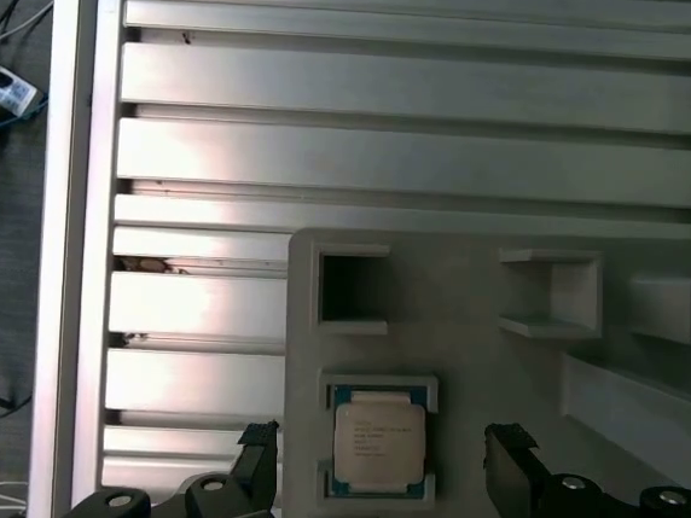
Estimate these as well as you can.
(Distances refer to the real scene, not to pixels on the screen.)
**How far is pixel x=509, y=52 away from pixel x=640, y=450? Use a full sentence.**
The estimated distance from pixel x=640, y=450 to pixel x=509, y=52 is 197 millimeters.

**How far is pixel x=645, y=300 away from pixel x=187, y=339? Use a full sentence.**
The estimated distance from pixel x=187, y=339 to pixel x=645, y=300 is 232 millimeters.

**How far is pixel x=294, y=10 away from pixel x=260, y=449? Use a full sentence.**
The estimated distance from pixel x=260, y=449 to pixel x=294, y=10 is 219 millimeters.

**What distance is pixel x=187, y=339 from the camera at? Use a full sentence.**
The depth of pixel x=187, y=339 is 250 millimeters.

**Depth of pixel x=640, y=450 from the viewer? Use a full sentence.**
Pixel x=640, y=450 appears at a camera distance of 180 millimeters.

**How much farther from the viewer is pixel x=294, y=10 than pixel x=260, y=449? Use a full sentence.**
The difference in camera distance, pixel x=294, y=10 minus pixel x=260, y=449, is 126 millimeters.

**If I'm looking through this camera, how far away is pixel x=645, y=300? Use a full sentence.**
Pixel x=645, y=300 sits 232 millimeters from the camera.

